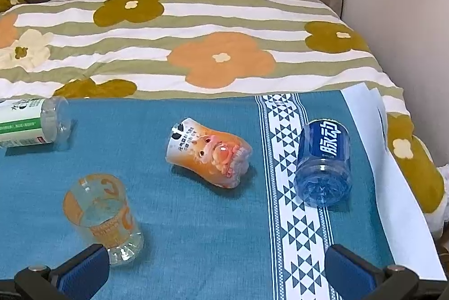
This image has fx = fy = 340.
> If the orange cartoon cup stays put and the green-label bottle at (28, 122) is nudged sideways toward it, is the green-label bottle at (28, 122) nudged right or left?
right
> Looking from the camera, on which side of the green-label bottle at (28, 122) would you fail to find the blue bottle at (324, 163), right or left?
left
> Which way in the image would the orange cartoon cup need to slide to cover the blue bottle at (324, 163), left or right?
right
